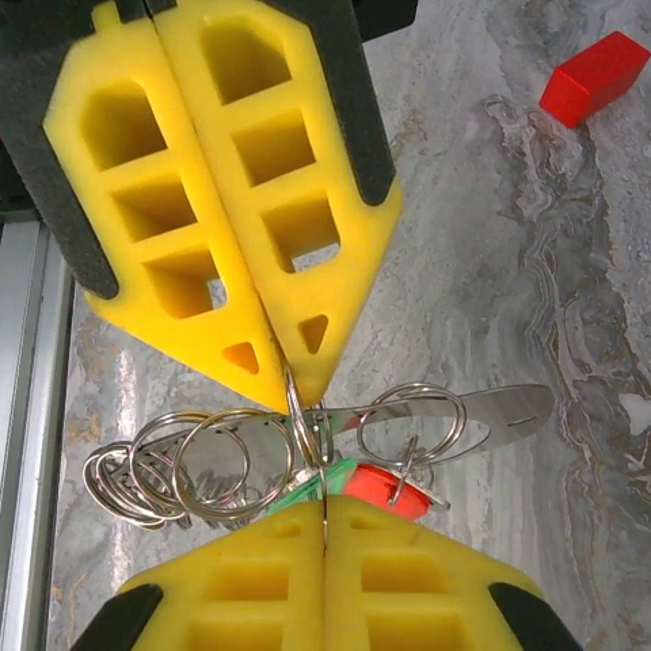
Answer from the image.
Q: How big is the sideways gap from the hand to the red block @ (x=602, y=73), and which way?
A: 177 mm right
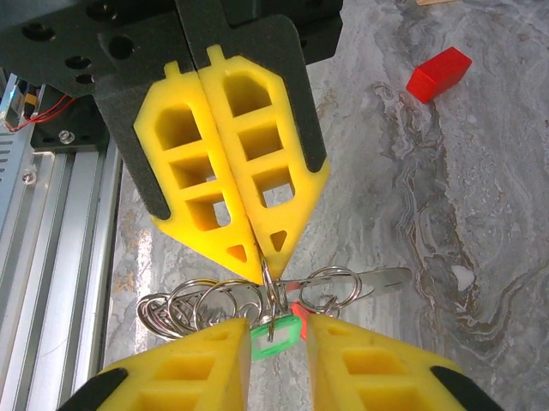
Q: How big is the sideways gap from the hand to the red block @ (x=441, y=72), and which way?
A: 172 mm right
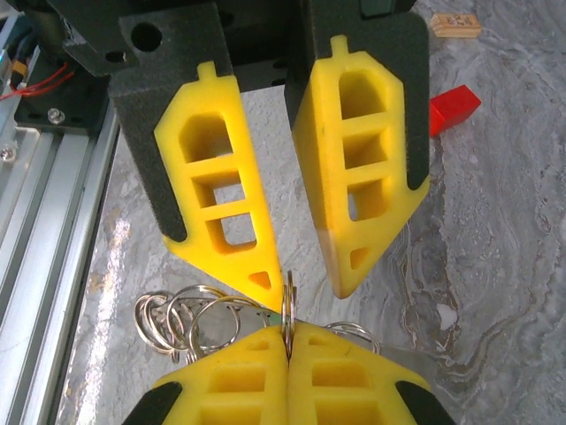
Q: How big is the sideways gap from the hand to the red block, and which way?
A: 178 mm right
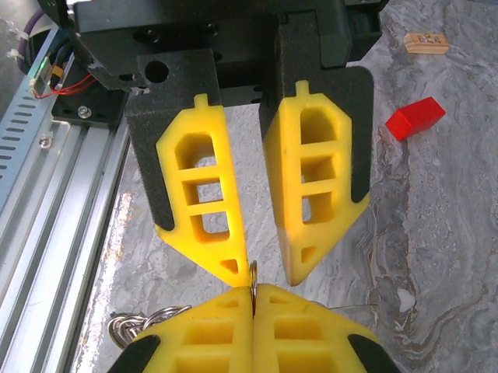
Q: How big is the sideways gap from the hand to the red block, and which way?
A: 200 mm right
